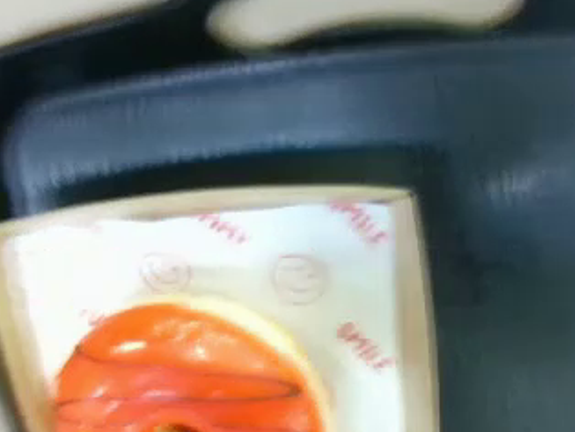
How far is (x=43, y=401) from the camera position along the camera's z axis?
20.7cm

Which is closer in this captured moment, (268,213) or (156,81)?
(268,213)

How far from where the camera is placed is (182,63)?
19.5 cm

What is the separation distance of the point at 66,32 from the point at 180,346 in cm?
9.7

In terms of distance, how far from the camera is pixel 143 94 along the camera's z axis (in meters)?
0.205

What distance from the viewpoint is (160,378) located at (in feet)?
0.628

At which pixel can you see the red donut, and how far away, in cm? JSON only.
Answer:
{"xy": [193, 425], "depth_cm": 19.5}

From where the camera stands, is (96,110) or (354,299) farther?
(96,110)

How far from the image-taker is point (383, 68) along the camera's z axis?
191mm

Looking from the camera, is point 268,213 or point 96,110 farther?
point 96,110

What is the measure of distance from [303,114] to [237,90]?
21mm

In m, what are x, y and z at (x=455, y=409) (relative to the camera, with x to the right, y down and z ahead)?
(0.057, 0.066, 0.217)

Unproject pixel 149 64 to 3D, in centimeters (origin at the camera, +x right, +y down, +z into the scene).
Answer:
(-4.2, -4.6, 19.5)

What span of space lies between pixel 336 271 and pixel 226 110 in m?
0.061

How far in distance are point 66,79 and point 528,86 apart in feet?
0.461

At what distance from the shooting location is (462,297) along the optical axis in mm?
206

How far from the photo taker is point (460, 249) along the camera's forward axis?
20.2cm

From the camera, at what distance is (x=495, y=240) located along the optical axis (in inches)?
7.85
